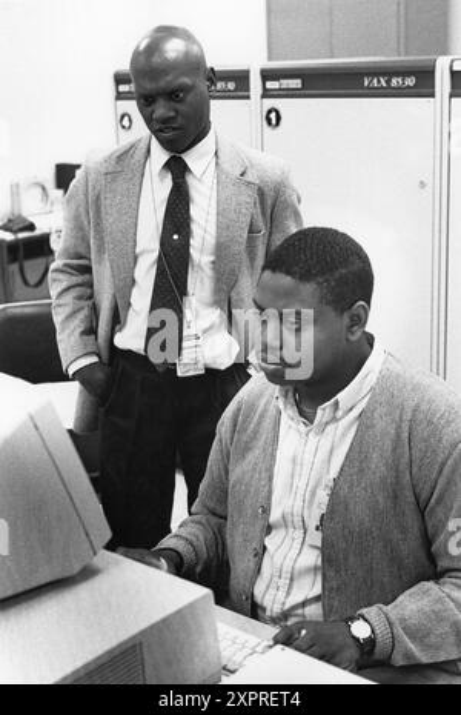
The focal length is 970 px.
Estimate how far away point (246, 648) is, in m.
1.148
